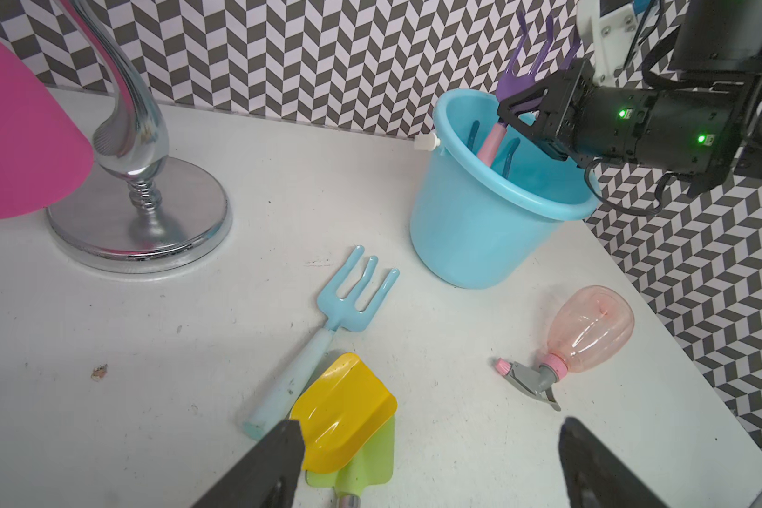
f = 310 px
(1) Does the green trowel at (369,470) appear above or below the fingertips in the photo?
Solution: below
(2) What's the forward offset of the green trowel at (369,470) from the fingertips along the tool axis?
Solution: 98 millimetres
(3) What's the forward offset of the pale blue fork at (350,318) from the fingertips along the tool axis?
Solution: 215 millimetres
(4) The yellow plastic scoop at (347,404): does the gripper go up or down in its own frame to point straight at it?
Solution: down
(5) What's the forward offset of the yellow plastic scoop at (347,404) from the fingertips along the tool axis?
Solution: 134 millimetres
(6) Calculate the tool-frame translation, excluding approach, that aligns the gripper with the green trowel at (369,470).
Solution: left: 34 millimetres / down: 200 millimetres
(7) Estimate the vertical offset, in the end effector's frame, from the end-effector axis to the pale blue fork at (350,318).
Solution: down: 140 millimetres
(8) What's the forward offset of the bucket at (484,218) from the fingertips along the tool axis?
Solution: 256 millimetres
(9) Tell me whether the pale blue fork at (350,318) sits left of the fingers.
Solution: yes
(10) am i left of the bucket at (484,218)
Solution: yes
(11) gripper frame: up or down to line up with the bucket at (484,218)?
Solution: down
